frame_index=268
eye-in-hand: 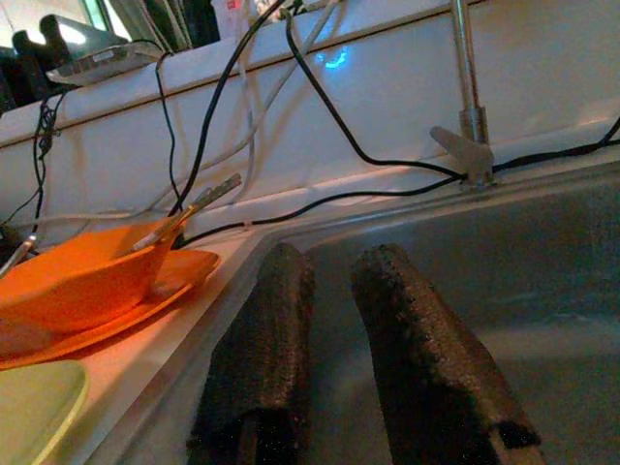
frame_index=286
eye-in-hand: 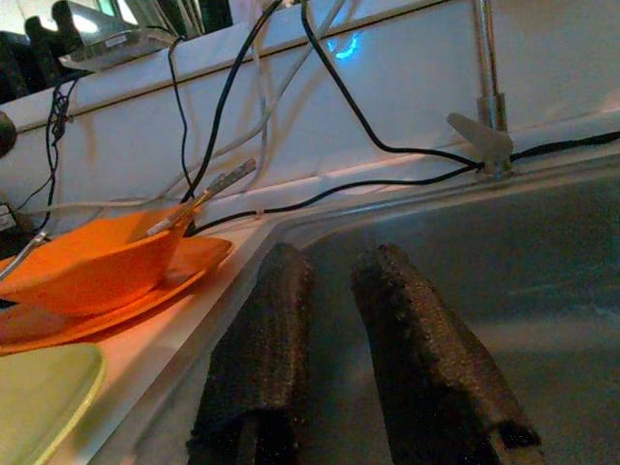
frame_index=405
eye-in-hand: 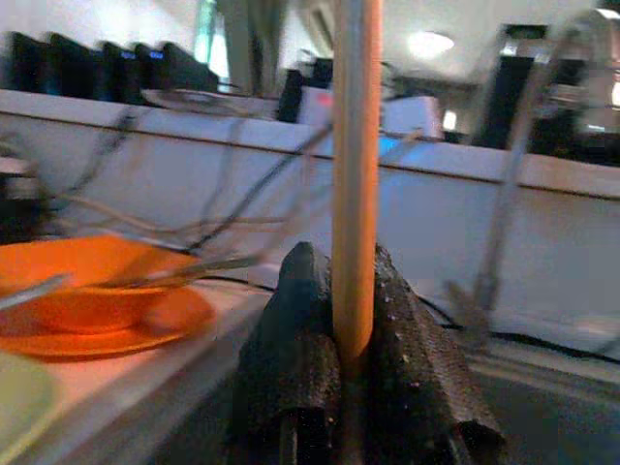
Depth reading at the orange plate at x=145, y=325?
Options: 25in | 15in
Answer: 15in
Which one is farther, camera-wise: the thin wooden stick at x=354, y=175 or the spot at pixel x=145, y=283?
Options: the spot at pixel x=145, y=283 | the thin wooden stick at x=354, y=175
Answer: the spot at pixel x=145, y=283
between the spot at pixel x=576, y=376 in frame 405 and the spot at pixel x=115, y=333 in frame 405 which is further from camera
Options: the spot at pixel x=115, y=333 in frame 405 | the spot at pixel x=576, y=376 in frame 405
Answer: the spot at pixel x=576, y=376 in frame 405
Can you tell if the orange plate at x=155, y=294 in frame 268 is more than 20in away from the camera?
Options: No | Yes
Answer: No
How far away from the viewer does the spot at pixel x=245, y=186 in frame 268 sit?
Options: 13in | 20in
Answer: 20in
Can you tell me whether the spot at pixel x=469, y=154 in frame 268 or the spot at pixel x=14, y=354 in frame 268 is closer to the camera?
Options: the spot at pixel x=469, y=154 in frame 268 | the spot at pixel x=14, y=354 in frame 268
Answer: the spot at pixel x=14, y=354 in frame 268
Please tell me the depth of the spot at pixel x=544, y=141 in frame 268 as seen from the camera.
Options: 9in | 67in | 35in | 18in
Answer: 18in
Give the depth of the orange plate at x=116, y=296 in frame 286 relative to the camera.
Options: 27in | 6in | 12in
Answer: 12in
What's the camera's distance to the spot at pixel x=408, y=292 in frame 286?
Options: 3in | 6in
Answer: 3in
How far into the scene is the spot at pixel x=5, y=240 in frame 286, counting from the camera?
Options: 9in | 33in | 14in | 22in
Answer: 22in
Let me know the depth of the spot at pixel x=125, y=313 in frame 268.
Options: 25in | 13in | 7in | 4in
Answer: 13in
